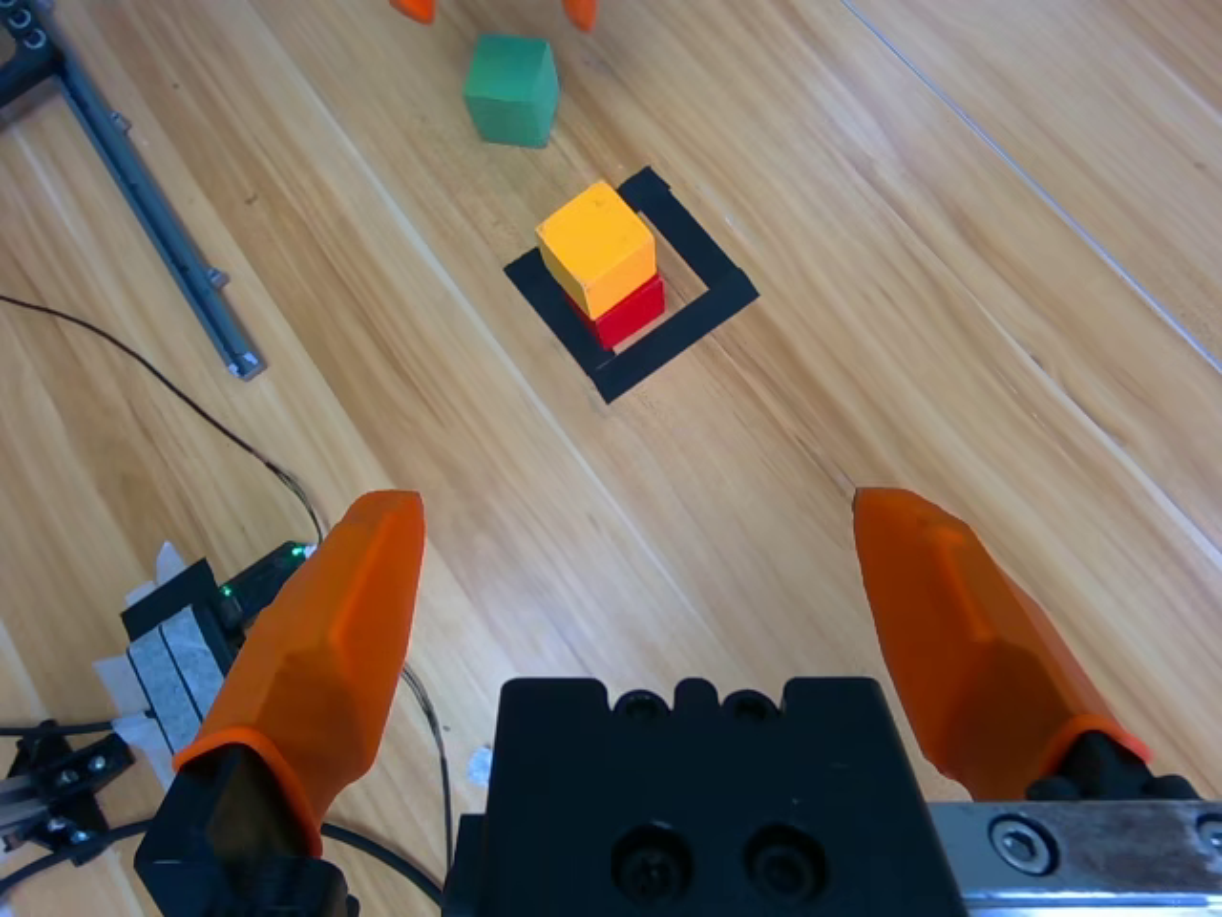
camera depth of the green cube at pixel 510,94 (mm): 400
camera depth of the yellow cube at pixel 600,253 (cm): 33
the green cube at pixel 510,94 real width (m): 0.05
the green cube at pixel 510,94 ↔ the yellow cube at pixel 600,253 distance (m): 0.13
